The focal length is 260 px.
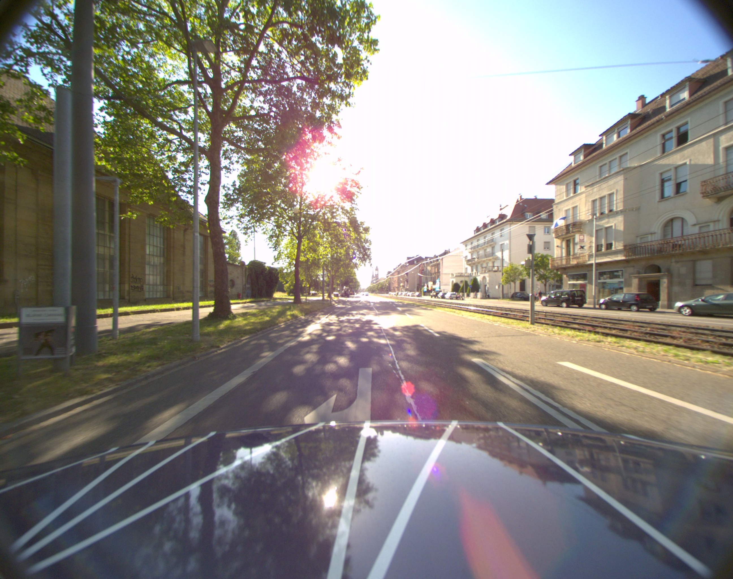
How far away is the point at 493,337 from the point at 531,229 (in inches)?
2195

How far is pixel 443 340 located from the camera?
819cm

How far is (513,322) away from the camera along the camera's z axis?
11.6m

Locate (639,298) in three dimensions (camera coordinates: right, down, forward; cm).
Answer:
(2080, 46, 1968)

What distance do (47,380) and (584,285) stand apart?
39.2 meters

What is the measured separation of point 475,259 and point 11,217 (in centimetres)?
6993

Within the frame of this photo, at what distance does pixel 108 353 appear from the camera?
633 cm

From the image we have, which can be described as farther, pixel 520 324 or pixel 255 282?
pixel 255 282

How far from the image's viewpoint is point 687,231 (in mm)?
19867

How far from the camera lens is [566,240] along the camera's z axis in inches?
1225

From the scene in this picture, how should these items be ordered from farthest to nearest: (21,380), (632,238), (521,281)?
1. (521,281)
2. (632,238)
3. (21,380)

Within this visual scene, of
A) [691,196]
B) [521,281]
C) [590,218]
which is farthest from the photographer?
[521,281]

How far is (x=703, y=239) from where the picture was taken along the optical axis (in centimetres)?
1857

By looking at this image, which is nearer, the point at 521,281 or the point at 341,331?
the point at 341,331

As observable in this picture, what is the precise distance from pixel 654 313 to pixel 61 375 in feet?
93.8

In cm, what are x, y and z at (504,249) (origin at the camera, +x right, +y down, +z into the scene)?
(2921, -923, 5516)

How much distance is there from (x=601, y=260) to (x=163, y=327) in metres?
35.7

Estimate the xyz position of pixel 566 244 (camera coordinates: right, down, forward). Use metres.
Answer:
(23.97, -5.78, 31.12)

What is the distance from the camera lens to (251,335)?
9.66 m

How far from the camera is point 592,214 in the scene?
2658cm

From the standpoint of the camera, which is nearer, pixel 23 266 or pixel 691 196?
pixel 23 266

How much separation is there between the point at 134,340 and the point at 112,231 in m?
3.26

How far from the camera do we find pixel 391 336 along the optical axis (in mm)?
9288
